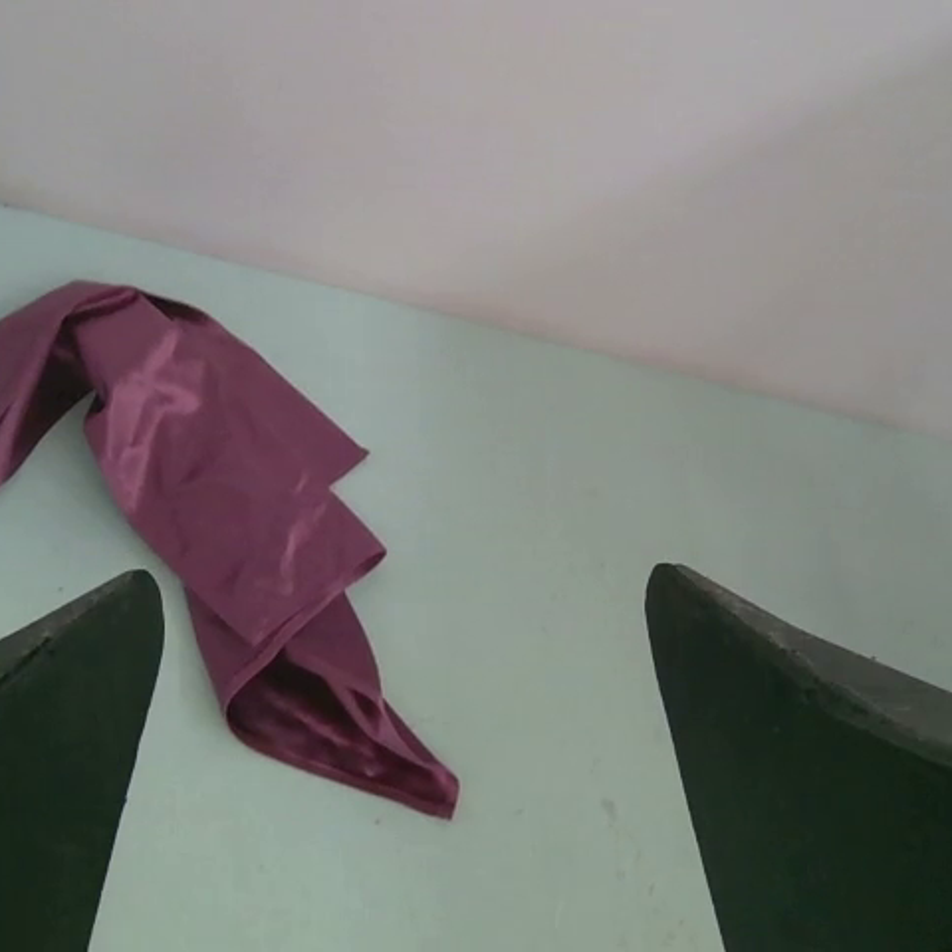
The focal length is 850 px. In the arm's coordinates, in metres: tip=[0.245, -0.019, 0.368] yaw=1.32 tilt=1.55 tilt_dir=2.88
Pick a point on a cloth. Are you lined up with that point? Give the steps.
Cloth: at (225, 457)
Where the gripper would land if lowered vertically: (186, 945)
Error right in the picture ≈ -0.020 m, after correcting for the viewing angle (in raw pixels, the point is right of the landing spot)
Error up in the picture ≈ 0.292 m
Picture right, in the arm's axes = (cos(yaw), sin(yaw)) = (cos(1.32), sin(1.32)) = (0.248, 0.969)
Picture up, in the arm's axes = (-sin(yaw), cos(yaw)) = (-0.969, 0.248)
Move = error right · picture right + error up · picture up = -0.020 · (0.248, 0.969) + 0.292 · (-0.969, 0.248) = (-0.288, 0.053) m
New position = tip + move = (0.245, -0.019) + (-0.288, 0.053) = (-0.043, 0.034) m
Distance to move = √((-0.288)² + 0.053²) = 0.293 m
Lined up (within 0.02 m)? 0.293 ≥ 0.02, so no
